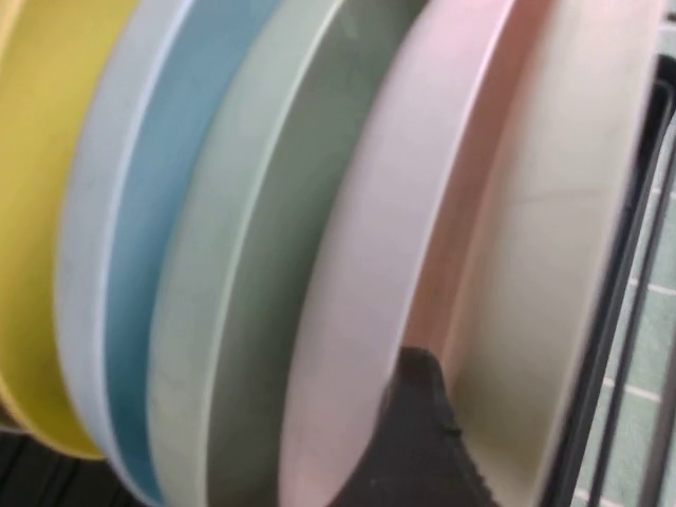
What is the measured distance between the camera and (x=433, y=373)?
103 mm

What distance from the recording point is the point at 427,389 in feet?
0.32

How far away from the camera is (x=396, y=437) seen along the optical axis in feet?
0.27

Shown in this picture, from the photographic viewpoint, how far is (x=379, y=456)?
3.02 inches

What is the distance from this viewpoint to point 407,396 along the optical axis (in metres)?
0.09

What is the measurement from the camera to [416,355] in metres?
0.11

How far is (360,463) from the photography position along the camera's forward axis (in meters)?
0.07

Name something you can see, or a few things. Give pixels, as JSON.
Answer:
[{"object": "white plate", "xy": [549, 265]}]

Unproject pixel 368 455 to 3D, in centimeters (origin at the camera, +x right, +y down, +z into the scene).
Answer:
(0.3, 2.4, 7.7)

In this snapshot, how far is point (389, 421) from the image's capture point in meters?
0.09

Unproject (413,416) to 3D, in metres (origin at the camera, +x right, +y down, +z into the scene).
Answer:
(0.010, 0.021, 0.087)
